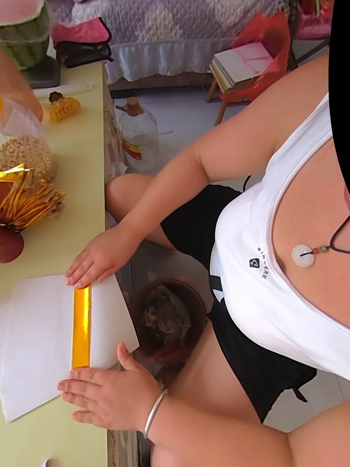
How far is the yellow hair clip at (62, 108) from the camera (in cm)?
54.1
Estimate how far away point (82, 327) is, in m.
0.399
